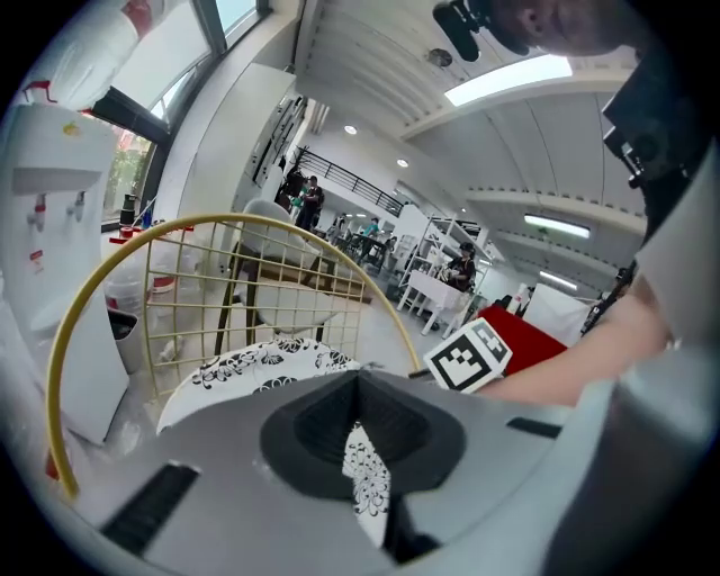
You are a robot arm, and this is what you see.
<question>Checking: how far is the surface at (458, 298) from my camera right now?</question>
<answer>2.22 m</answer>
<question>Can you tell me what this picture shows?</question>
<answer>A fisheye view from a gripper in a bright white workshop-like room, with a yellow wire grid object and a black-and-white floral surface up close, and chairs, shelves and people further back.</answer>
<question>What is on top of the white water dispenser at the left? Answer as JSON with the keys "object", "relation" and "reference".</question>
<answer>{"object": "clear water bottle", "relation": "on", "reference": "white water dispenser"}</answer>
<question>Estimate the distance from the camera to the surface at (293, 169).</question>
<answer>2.30 m</answer>
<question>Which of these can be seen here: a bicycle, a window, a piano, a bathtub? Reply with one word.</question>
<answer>Window</answer>
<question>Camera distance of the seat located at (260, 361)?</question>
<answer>0.24 m</answer>
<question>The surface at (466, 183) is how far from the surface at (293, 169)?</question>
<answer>3.40 m</answer>
